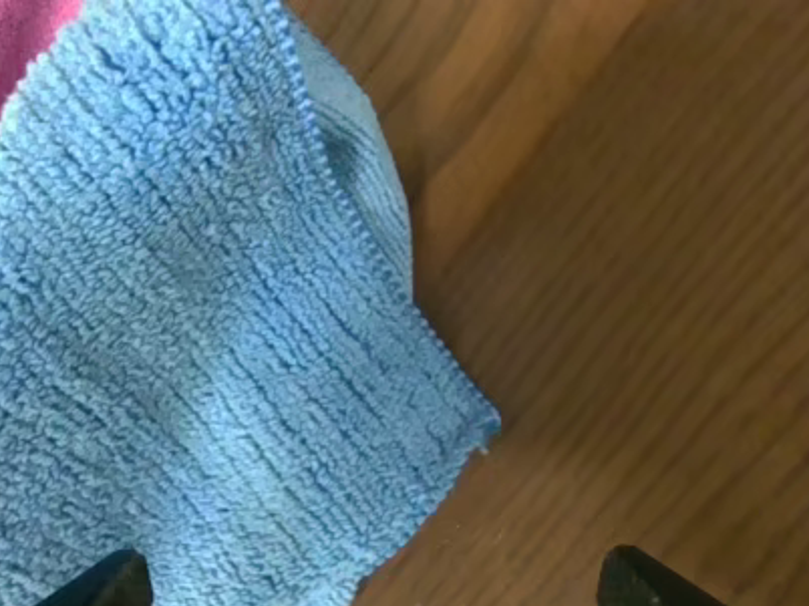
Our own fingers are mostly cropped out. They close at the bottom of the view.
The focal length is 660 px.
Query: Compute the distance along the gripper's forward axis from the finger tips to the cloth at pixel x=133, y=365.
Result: 1.6 in
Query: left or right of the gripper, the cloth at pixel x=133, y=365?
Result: Left
